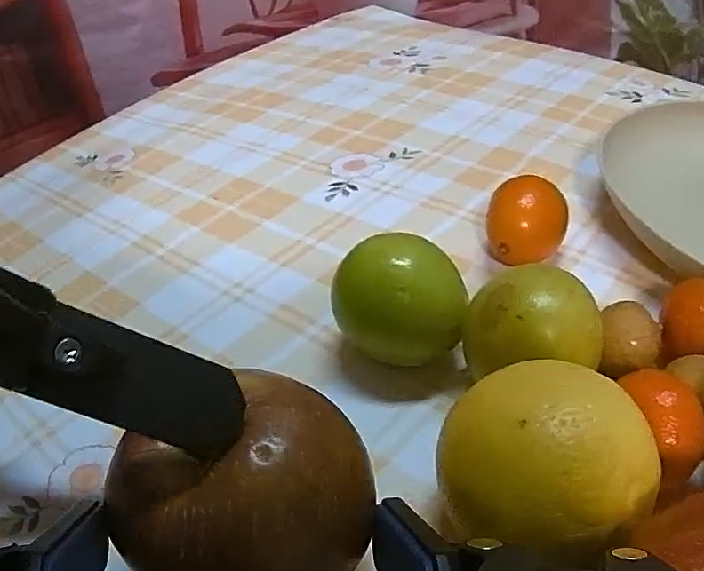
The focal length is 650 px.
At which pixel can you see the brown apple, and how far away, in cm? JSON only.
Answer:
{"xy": [241, 492], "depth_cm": 11.3}

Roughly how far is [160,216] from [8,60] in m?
0.427

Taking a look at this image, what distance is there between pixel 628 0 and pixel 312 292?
729 millimetres

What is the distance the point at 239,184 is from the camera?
365 mm

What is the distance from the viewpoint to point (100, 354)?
109 millimetres

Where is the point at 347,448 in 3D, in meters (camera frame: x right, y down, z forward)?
(-0.001, 0.032, 0.127)

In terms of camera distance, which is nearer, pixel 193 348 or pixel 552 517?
pixel 552 517

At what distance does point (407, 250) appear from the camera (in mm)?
221

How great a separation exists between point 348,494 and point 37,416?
0.546 ft

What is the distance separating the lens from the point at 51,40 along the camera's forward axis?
62.1 centimetres

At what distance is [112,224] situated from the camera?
347 mm

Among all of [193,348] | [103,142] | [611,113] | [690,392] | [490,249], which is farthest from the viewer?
[103,142]

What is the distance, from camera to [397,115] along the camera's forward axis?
1.363 ft

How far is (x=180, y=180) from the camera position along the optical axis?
377mm

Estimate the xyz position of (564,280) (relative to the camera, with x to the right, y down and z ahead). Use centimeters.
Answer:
(6.7, -0.3, 20.1)

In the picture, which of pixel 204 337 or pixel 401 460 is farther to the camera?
pixel 204 337

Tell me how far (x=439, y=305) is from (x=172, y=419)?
0.115m

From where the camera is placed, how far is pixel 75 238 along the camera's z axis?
341 mm
